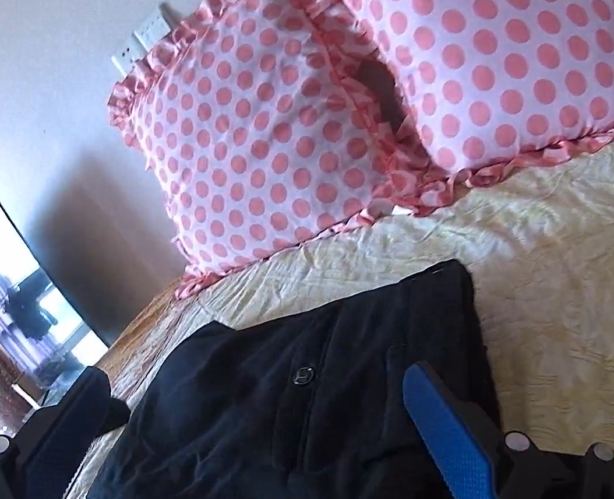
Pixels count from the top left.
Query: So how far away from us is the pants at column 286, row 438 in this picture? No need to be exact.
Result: 20 cm
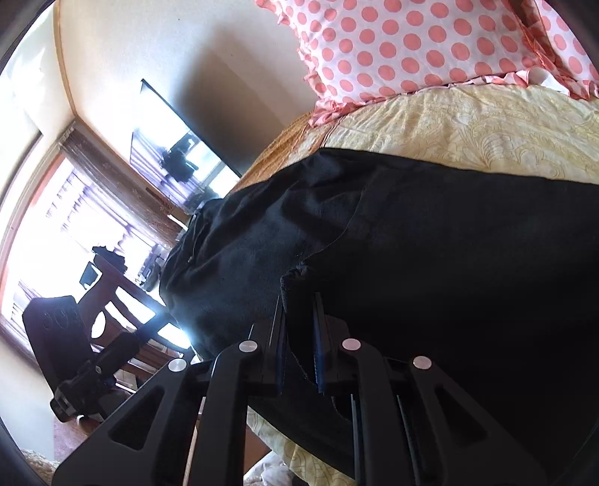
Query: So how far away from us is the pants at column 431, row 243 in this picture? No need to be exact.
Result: 12 cm
